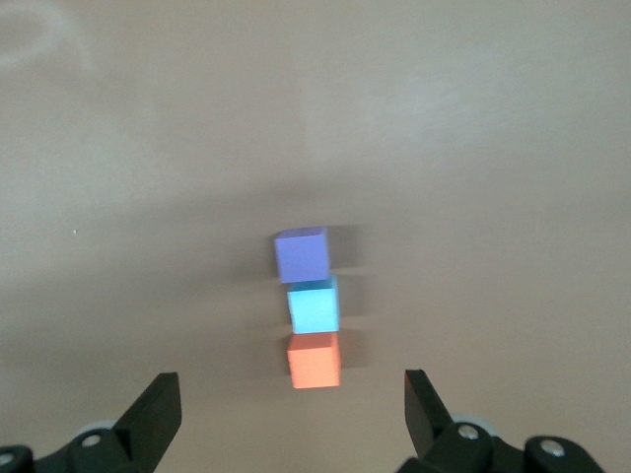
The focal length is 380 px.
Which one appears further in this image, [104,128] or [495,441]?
[104,128]

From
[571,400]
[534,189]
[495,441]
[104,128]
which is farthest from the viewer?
[571,400]

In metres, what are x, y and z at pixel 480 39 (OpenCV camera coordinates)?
(0.199, -0.243, 0.463)

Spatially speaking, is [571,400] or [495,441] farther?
[571,400]

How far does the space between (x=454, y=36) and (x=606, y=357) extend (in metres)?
0.496

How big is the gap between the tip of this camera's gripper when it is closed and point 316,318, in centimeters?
35.3

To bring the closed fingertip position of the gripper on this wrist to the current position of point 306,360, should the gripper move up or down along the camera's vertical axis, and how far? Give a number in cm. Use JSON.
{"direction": "down", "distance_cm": 10.9}

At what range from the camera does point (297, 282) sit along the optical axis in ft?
1.783

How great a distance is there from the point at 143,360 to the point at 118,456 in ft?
1.945

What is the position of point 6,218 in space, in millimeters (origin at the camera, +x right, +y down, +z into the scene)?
(-478, -30, 579)

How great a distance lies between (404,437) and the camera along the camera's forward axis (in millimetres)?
611

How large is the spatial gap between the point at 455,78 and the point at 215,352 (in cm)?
52.5

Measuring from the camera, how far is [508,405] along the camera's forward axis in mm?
580

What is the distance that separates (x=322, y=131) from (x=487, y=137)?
213 millimetres

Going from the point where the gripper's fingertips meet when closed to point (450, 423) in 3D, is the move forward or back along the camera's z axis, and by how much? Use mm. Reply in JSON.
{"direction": "back", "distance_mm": 51}

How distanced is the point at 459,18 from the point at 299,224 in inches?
12.92

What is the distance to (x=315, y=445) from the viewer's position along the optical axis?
63.0cm

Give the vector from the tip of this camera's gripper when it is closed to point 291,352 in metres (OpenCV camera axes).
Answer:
(-0.026, 0.098, 0.362)

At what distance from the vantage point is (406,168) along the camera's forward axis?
1.668 feet

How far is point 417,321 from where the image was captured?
561 millimetres

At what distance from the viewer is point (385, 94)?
1.602 ft

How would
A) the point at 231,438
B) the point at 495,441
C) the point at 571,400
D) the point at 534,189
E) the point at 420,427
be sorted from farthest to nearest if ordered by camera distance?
the point at 231,438 > the point at 571,400 > the point at 534,189 > the point at 420,427 > the point at 495,441

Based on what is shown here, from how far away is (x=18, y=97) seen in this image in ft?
1.746

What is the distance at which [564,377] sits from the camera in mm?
560

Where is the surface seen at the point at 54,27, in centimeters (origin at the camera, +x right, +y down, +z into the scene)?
(-35.1, -28.2, 50.5)

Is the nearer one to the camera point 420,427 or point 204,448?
point 420,427

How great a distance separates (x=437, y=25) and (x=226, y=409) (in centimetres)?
64.3
